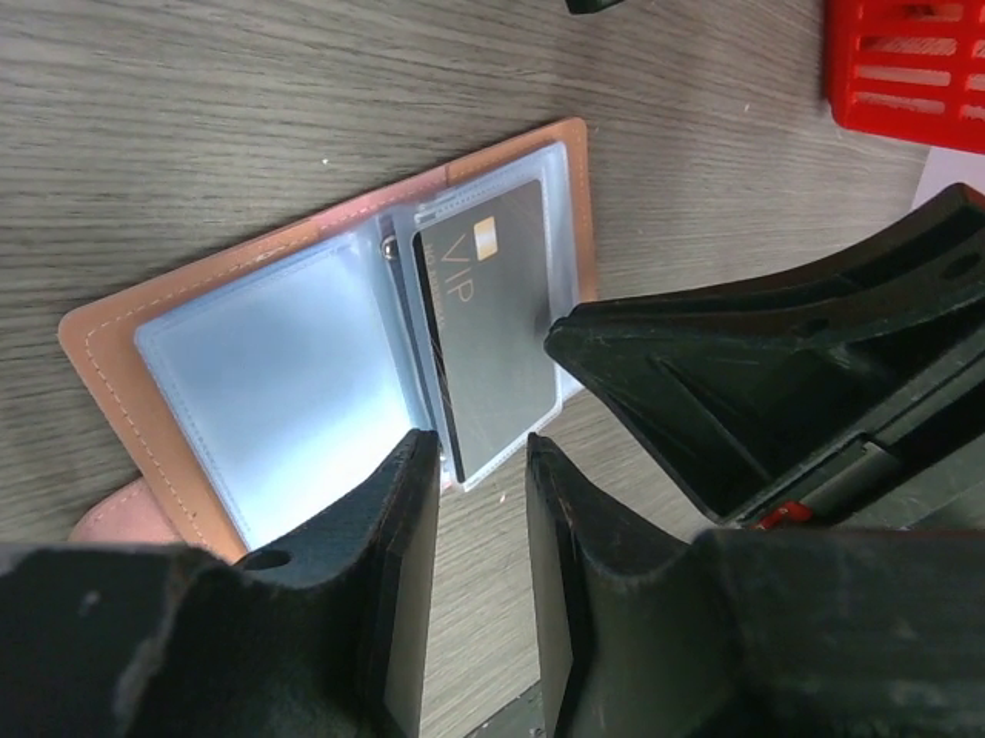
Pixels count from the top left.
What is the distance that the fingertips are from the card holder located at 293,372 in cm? It's 4.9 centimetres.
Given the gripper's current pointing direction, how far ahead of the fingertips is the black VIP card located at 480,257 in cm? I'd say 5.3 centimetres.
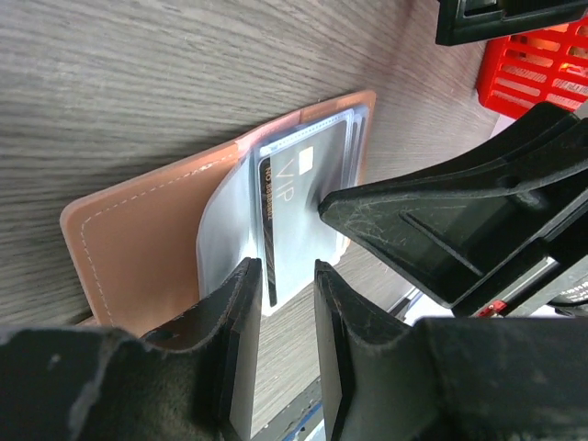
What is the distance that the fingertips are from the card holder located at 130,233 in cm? It's 6.5 centimetres.
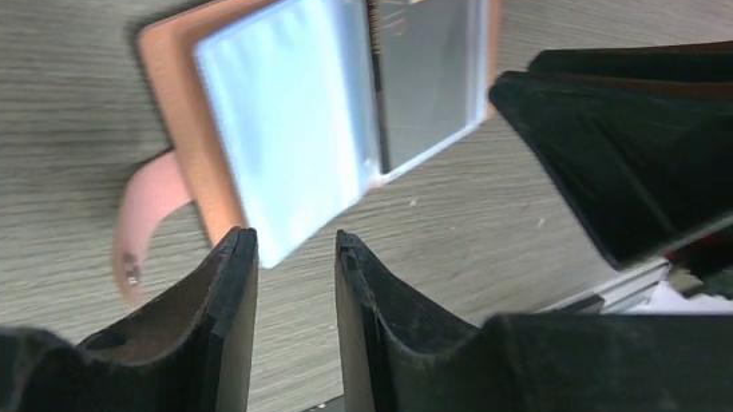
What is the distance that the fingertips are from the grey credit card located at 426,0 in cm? It's 11.1 centimetres.
